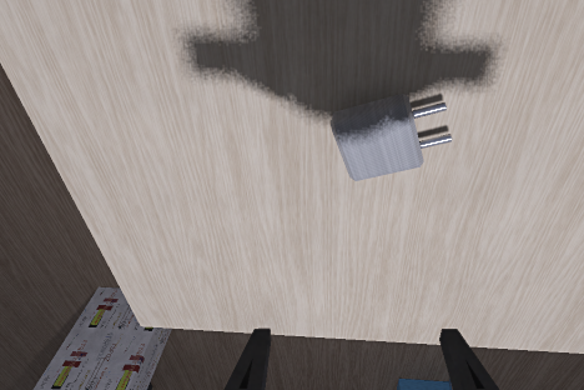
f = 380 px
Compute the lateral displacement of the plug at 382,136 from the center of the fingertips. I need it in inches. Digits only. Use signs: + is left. -0.8
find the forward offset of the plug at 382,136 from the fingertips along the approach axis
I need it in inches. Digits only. 4.0
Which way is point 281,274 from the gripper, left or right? left
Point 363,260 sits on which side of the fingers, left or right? right
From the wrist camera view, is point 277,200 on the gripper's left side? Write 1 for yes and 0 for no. 1
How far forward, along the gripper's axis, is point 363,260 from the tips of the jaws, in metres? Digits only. 0.134
